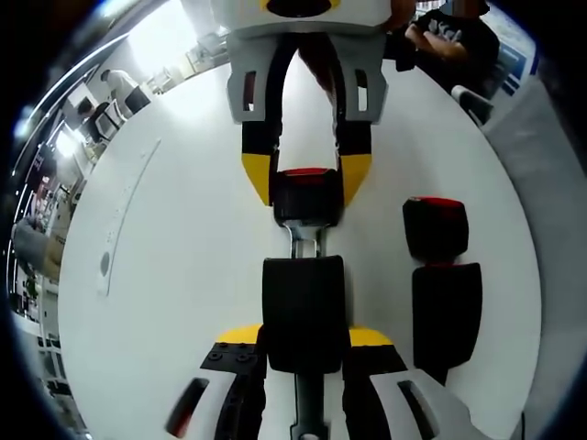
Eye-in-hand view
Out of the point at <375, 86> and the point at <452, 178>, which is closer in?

point at <375, 86>

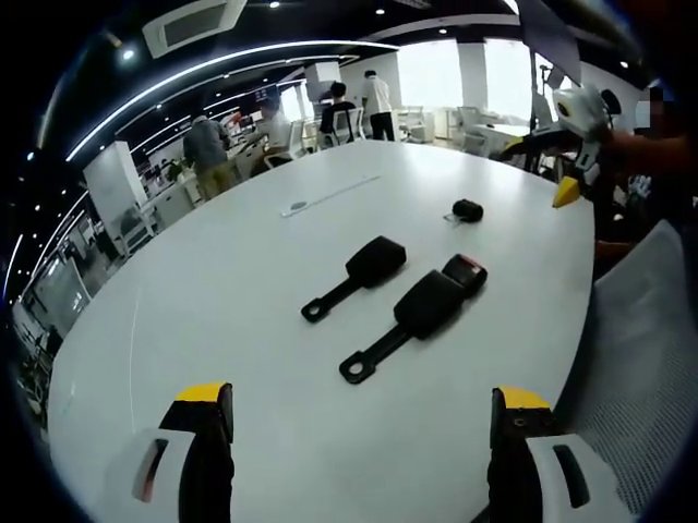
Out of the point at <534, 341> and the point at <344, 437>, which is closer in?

point at <344, 437>

